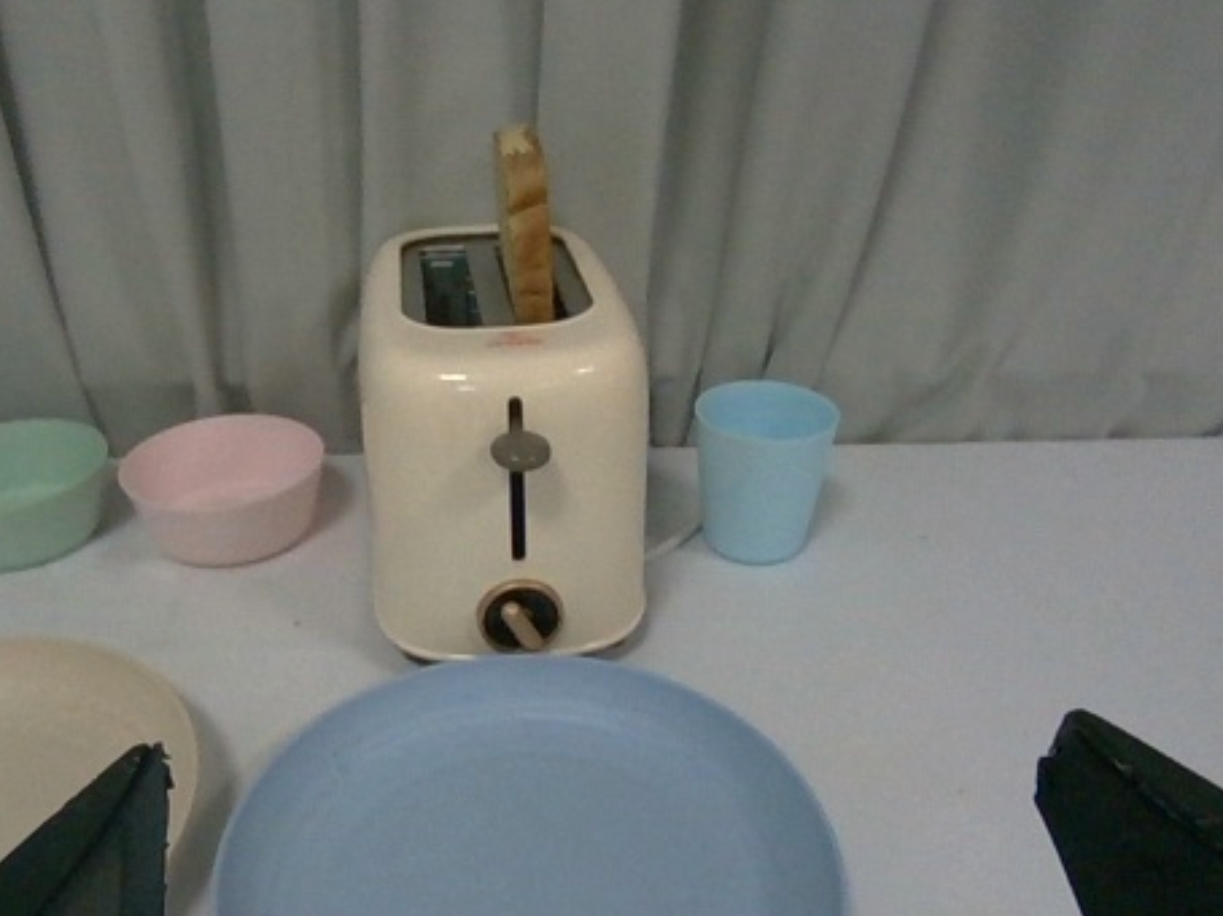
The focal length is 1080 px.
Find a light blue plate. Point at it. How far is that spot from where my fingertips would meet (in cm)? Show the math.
Where the fingertips would meet: pixel (559, 752), depth ≈ 10.0 cm
Light blue plate: pixel (529, 887), depth ≈ 39.8 cm
Forward = object depth - fingertip depth = 39.8 - 10.0 = 29.8 cm
Right of the fingertips ≈ 1.2 cm
Down from the fingertips ≈ 11.7 cm
Straight-line distance = sqrt(forward^2 + right^2 + down^2) = sqrt(29.8^2 + 1.2^2 + 11.7^2) = 32.0 cm
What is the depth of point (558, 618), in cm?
48.3
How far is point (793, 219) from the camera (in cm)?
61.4
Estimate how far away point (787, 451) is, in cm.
54.2
